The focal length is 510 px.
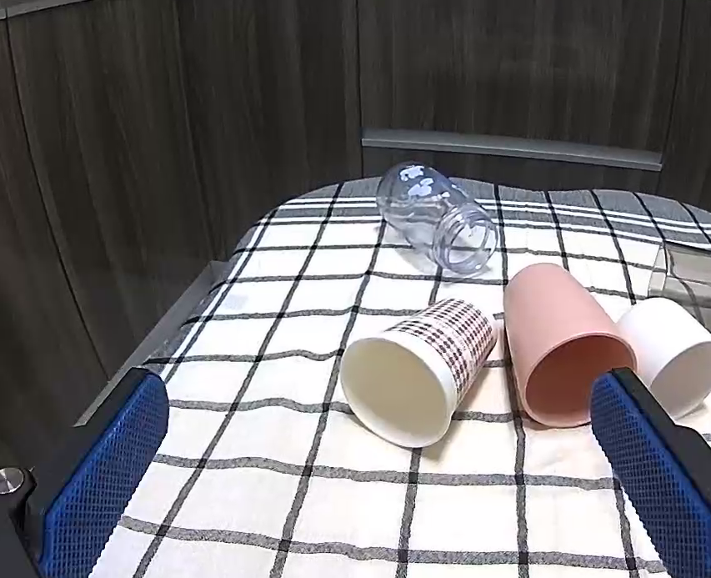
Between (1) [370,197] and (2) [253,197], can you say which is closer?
(1) [370,197]

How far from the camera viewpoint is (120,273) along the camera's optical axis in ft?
2.837

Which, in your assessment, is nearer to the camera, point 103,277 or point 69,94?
point 69,94

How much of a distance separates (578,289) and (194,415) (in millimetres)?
261

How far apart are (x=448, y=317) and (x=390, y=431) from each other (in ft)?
0.251

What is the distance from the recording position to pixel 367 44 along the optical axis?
834mm

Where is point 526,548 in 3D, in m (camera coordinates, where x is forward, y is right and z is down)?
(0.227, 0.084, 0.135)

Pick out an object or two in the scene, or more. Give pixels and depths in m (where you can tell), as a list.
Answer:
- clear bottle-like cup (439, 221)
- white cup (673, 354): 0.254 m
- grey cup (709, 288): 0.328 m
- patterned cup (418, 371): 0.265 m
- pink cup (560, 349)

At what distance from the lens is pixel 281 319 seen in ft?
1.305

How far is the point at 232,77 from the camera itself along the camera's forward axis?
3.042 feet

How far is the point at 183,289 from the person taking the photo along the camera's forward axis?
1.091m

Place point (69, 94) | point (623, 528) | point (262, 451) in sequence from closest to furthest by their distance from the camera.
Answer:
point (623, 528)
point (262, 451)
point (69, 94)

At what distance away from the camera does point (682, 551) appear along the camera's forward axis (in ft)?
0.210

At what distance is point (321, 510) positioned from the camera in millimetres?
256

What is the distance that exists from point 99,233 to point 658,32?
102.1 cm

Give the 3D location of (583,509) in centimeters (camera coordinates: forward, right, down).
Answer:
(24.2, 12.2, 12.4)

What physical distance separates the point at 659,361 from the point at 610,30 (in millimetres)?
702

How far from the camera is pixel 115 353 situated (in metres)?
0.874
